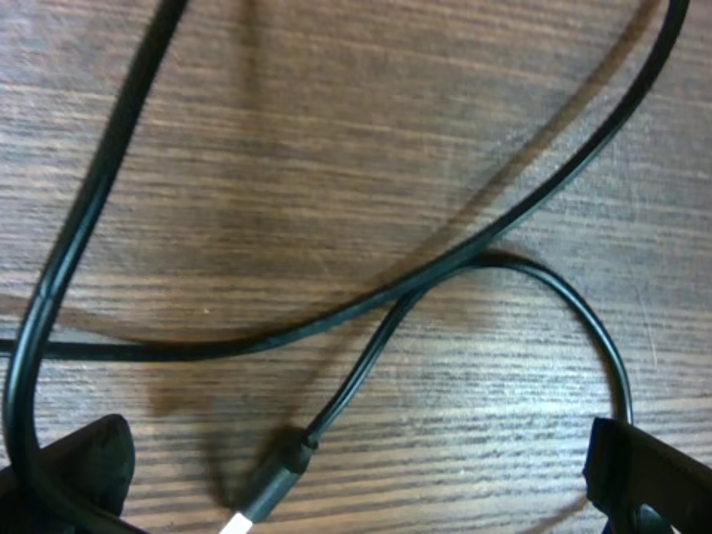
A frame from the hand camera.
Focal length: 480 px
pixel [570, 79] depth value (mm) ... 97
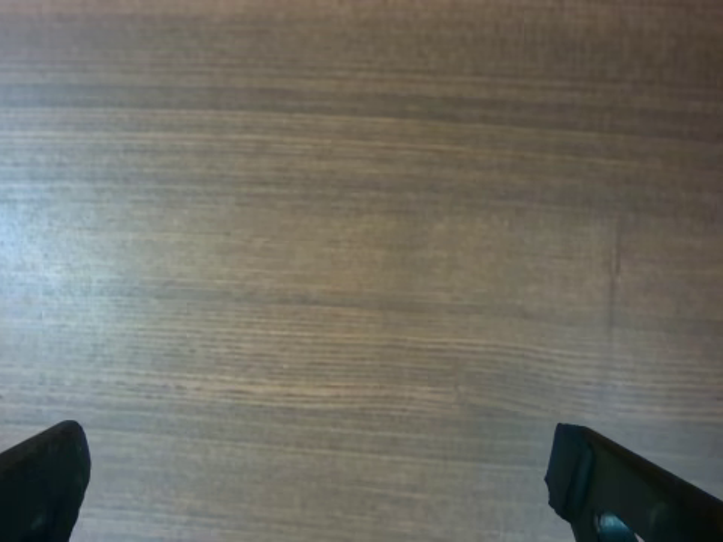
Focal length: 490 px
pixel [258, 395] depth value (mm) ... 244
